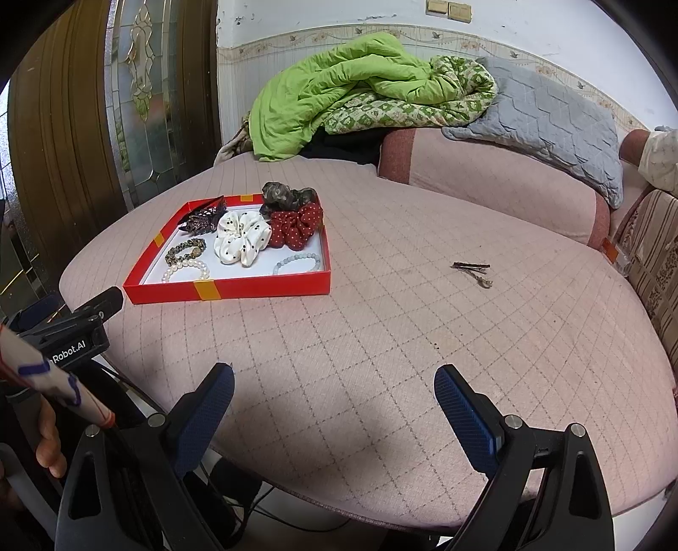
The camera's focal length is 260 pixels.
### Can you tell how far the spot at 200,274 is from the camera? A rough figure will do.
The camera sees the spot at 200,274 at a depth of 30 cm.

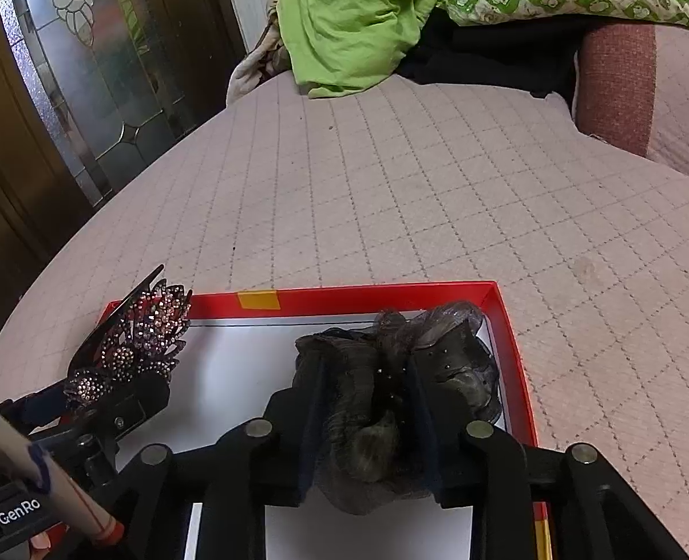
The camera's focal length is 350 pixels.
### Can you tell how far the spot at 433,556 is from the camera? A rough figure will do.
The camera sees the spot at 433,556 at a depth of 11 cm.

